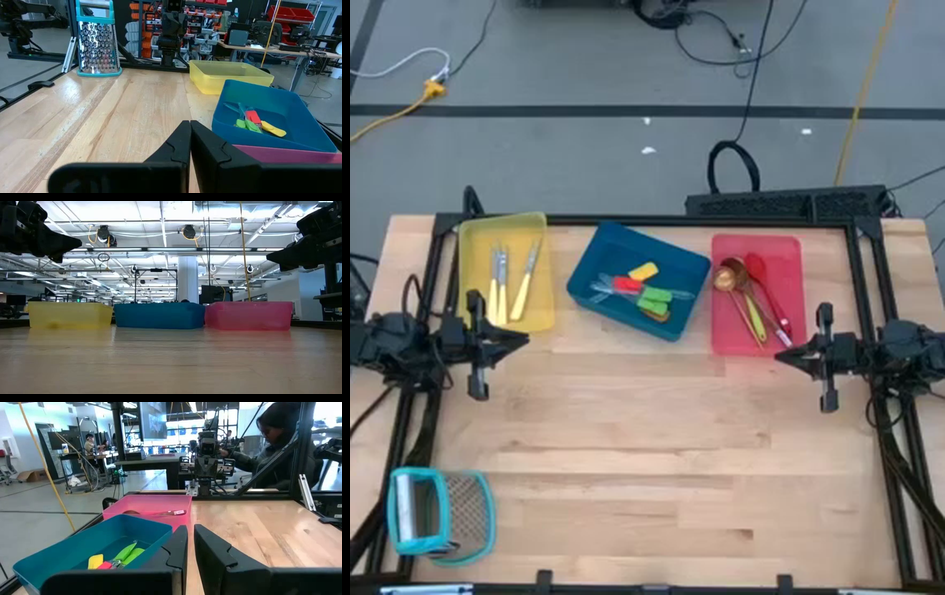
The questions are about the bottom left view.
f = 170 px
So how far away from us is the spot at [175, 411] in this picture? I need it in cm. About 359.0 centimeters.
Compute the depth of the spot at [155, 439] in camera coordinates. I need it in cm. It's roughly 121.5 centimeters from the lens.
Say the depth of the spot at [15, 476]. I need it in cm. It's about 508.1 centimeters away.
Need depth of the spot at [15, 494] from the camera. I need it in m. 4.381 meters from the camera.
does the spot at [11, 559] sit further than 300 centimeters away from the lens No
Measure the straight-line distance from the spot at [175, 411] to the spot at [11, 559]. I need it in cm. About 353.6 centimeters apart.
